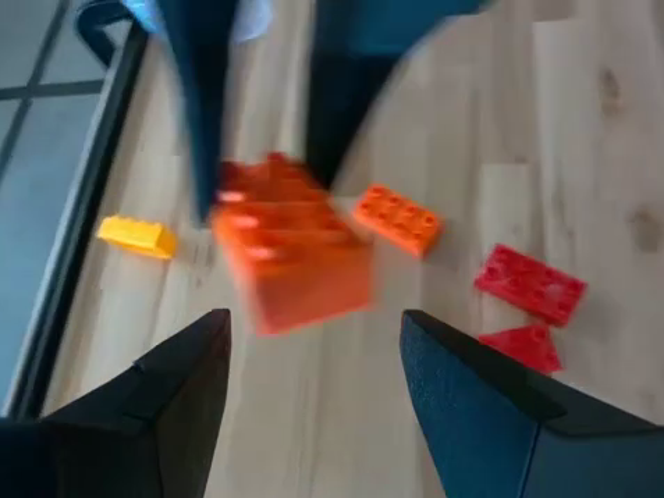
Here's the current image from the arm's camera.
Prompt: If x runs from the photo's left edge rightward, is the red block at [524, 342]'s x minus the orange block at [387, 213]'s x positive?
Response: yes

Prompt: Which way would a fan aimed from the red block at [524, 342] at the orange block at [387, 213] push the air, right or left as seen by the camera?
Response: left

